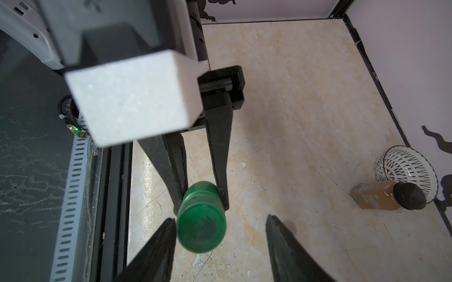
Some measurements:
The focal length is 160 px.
Q1. How far are the fingers' ends from the green jar at (201, 218) (cm)? Leave out the unit.
A1. 1.4

Q2. How far must you still advance to be level with the black cap at (408, 194) (cm)? Leave out the unit.
A2. 14.5

Q3. Should the TCP slide left or right to align with the black cap at (408, 194)?
A3. right

